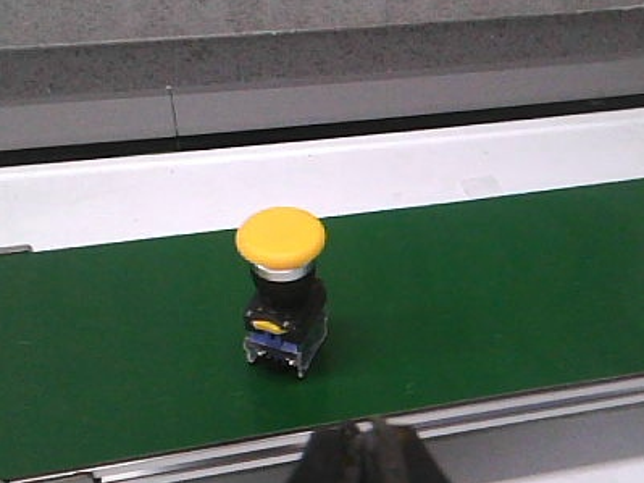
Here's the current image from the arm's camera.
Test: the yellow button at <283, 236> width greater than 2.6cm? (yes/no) yes
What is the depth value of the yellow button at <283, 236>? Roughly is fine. 13in from the camera.
